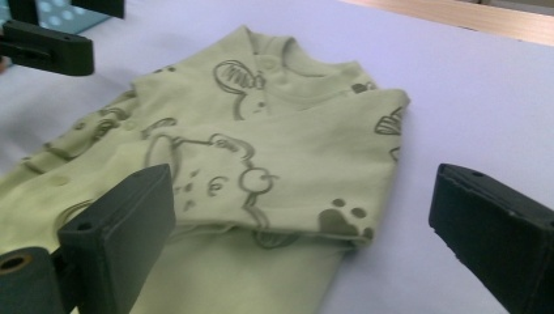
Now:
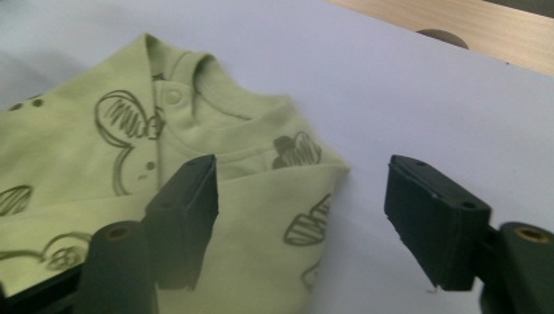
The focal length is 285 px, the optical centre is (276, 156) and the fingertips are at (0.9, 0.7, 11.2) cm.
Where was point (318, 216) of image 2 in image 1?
[396, 118]
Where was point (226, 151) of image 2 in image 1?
[316, 94]
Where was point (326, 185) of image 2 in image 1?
[400, 101]
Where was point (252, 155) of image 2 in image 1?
[337, 95]
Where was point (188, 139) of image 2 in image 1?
[285, 89]
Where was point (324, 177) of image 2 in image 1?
[398, 96]
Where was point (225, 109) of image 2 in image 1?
[307, 72]
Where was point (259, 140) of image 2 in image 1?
[340, 86]
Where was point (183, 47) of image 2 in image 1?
[270, 34]
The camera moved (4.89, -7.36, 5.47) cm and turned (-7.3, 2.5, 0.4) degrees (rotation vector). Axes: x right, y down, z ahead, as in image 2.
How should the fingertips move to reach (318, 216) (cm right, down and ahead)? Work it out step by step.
Same point in image 1: (396, 118)
Lens distortion: small
With the camera's turn undone = (396, 118) rotated by (7.3, -2.5, -0.4) degrees = (384, 80)
Shift in y = 80 - 216 = -136 px
Pixels from centre = 80 - 156 = -76 px
Depth = (focal length * move down - pixels from centre * move ahead) / shift = (285 * (-7.36) - (-76) * 5.47) / (-136) = (-2097.6 - (-415.72)) / (-136) = -1681.88 / (-136) = 12.4 cm
Right of the camera = (x - centre x) * depth / focal length = (318 - 276) * 12.4 / 285 = 1.8 cm
Down from the camera = (y - centre y) * depth / focal length = (216 - 156) * 12.4 / 285 = 2.6 cm
Offset = (right, down, depth) - fingertips = (1.8, 2.6, 12.4) - (0.9, 0.7, 11.2) = (0.9, 1.9, 1.2) cm
Between the fingers? no
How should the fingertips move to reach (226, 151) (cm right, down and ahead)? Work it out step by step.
Same point in image 1: (316, 94)
Lens distortion: small
With the camera's turn undone = (316, 94) rotated by (7.3, -2.5, -0.4) degrees = (304, 55)
Shift in y = 55 - 151 = -96 px
Pixels from centre = 55 - 156 = -101 px
Depth = (focal length * move down - pixels from centre * move ahead) / shift = (285 * (-7.36) - (-101) * 5.47) / (-96) = (-2097.6 - (-552.47)) / (-96) = -1545.13 / (-96) = 16.1 cm
Right of the camera = (x - centre x) * depth / focal length = (226 - 276) * 16.1 / 285 = -2.8 cm
Down from the camera = (y - centre y) * depth / focal length = (151 - 156) * 16.1 / 285 = -0.3 cm
Offset = (right, down, depth) - fingertips = (-2.8, -0.3, 16.1) - (0.9, 0.7, 11.2) = (-3.7, -1.0, 4.9) cm
Between the fingers? no
